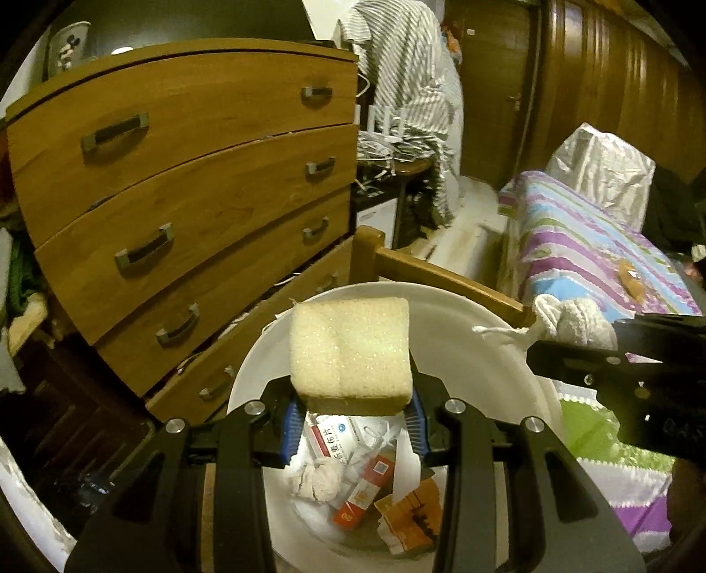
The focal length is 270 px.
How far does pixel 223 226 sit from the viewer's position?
0.449 metres

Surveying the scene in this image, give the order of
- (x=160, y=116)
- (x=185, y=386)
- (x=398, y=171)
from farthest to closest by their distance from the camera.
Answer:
(x=398, y=171)
(x=185, y=386)
(x=160, y=116)

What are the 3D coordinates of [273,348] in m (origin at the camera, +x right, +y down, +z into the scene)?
(-0.064, 0.045, 0.201)

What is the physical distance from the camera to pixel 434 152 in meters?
1.089

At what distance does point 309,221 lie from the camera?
2.278 feet

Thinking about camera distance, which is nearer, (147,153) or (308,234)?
(147,153)

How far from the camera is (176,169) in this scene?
31.5cm

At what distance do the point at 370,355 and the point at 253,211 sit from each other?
500mm

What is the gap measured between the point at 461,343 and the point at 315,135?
21.61 inches

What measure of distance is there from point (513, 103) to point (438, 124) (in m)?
1.524

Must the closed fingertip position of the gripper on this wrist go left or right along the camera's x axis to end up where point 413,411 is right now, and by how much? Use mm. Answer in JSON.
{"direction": "right", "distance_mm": 19}

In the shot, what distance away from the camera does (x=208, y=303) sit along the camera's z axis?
498mm

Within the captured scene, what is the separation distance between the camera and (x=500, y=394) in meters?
0.215

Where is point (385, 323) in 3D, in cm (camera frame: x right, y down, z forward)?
(1.0, 1.0, 8.6)

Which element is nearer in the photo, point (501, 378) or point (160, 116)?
point (501, 378)

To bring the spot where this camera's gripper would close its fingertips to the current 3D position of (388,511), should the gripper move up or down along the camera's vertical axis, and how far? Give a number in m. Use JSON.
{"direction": "down", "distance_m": 0.155}

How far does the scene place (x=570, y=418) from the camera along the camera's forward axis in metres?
0.170

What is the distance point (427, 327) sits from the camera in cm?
25.8

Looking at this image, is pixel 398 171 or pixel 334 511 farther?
pixel 398 171

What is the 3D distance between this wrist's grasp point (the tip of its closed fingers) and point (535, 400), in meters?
0.165

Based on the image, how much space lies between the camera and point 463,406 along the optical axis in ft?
0.245

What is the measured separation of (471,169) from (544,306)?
8.733 feet

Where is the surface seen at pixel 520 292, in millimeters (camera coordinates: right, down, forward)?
(308, 0, 439)

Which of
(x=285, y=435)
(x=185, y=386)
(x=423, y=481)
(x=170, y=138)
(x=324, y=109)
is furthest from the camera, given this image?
(x=324, y=109)

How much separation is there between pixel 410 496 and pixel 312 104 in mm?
692

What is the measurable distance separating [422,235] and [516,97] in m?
1.877

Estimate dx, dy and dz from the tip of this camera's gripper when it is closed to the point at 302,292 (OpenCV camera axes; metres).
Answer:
(-0.152, -0.032, 0.629)
